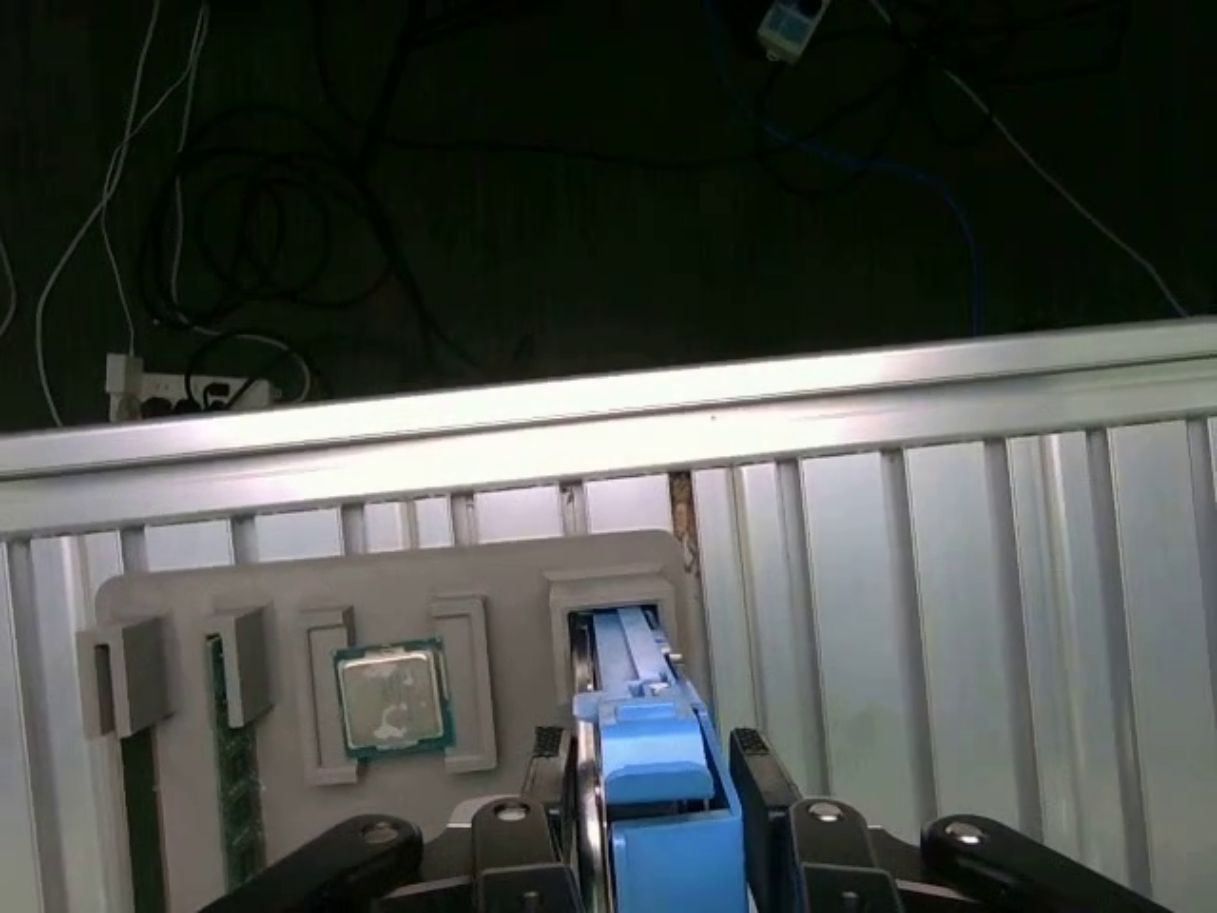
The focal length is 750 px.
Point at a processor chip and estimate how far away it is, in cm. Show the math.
Pixel: (392, 699)
Opposite edges: (340, 706), (447, 692)
Apparent span = √((447 - 340)² + (706 - 692)²) = 108 px
True span ≈ 3.6 cm
Distance from the camera = focal length × true span / apparent span = 750 × 3.6 / 108 = 25.0 cm
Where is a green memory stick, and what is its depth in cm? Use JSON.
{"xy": [232, 780], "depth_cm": 24.3}
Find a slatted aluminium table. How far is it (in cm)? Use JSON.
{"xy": [951, 609], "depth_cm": 28.0}
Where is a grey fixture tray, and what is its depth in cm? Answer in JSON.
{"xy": [495, 571], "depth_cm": 26.5}
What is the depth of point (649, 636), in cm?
20.1
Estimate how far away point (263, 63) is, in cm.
108.3
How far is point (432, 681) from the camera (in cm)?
25.2
